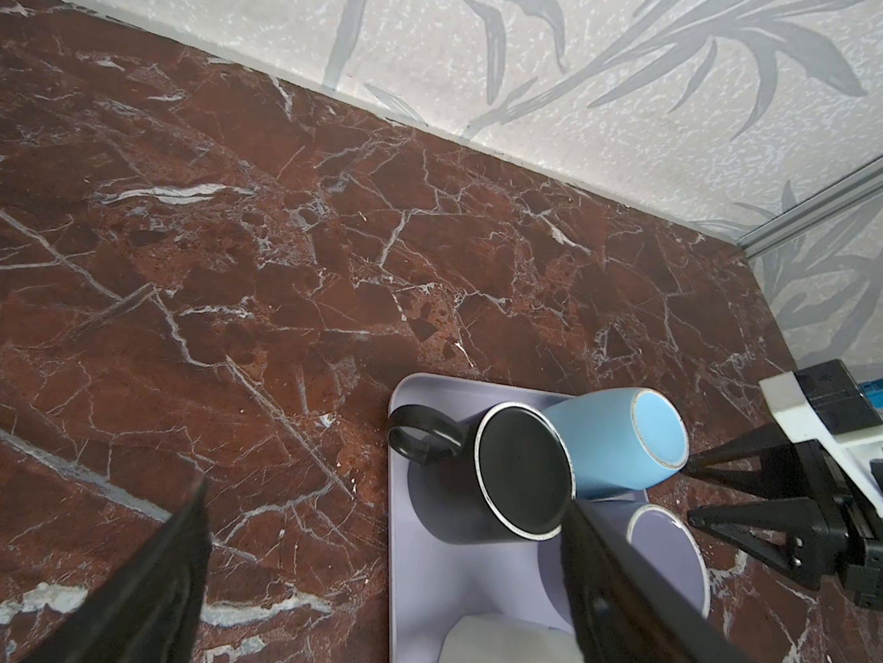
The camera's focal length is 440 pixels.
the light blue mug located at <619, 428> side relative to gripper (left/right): right
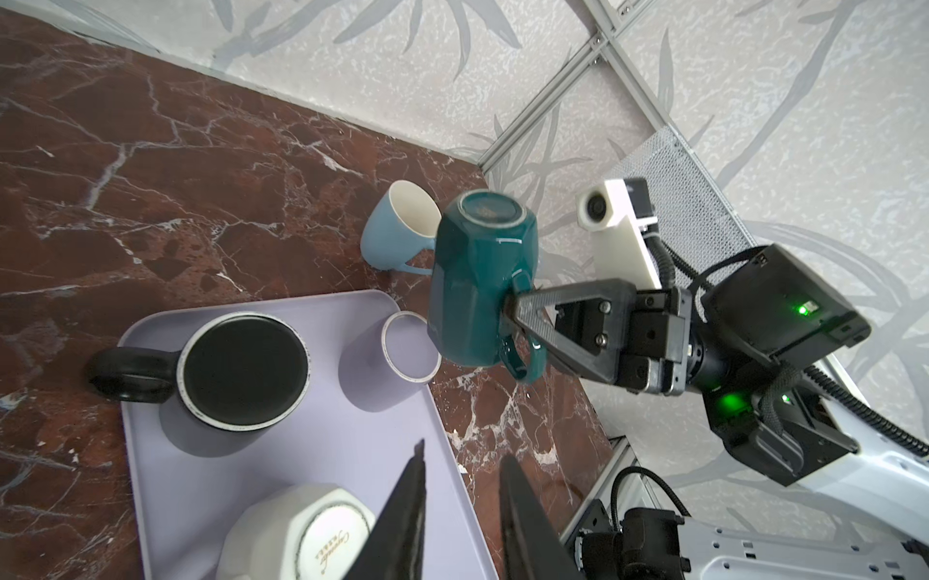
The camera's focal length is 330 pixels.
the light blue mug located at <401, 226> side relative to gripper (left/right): left
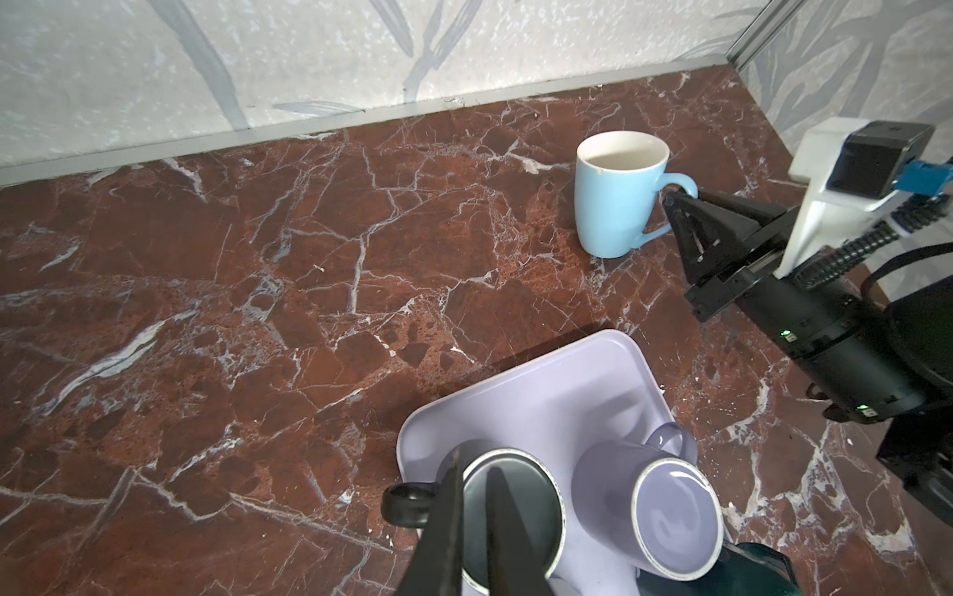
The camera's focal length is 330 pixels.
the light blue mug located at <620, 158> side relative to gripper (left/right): right
